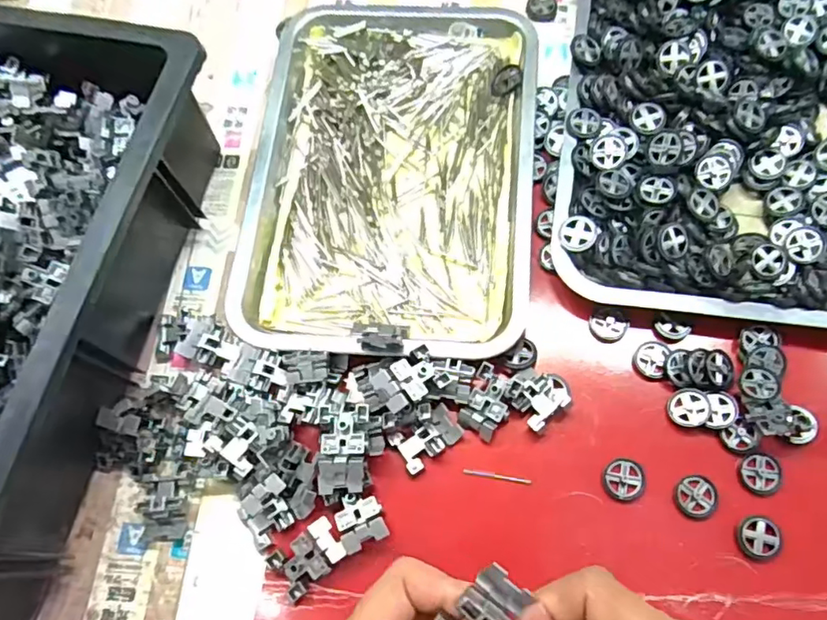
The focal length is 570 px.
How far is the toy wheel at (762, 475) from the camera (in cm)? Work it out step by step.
Endpoints: (738, 474), (781, 474)
Actual size: about 2.9 cm
Apparent size = 781 - 738 = 43 px
Depth = focal length * actual size / apparent size = 570 * 2.9 / 43 = 38.4 cm
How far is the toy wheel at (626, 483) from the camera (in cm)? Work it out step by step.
Endpoints: (623, 458), (623, 503)
Actual size: about 3.0 cm
Apparent size = 503 - 458 = 45 px
Depth = focal length * actual size / apparent size = 570 * 3.0 / 45 = 38.0 cm
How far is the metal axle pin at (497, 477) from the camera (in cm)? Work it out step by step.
Endpoints: (462, 471), (532, 482)
Actual size: about 4.6 cm
Apparent size = sqrt((532 - 462)^2 + (482 - 471)^2) = 71 px
Depth = focal length * actual size / apparent size = 570 * 4.6 / 71 = 36.9 cm
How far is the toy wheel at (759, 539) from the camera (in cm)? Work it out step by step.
Endpoints: (735, 539), (782, 539)
Actual size: about 3.0 cm
Apparent size = 782 - 735 = 47 px
Depth = focal length * actual size / apparent size = 570 * 3.0 / 47 = 36.4 cm
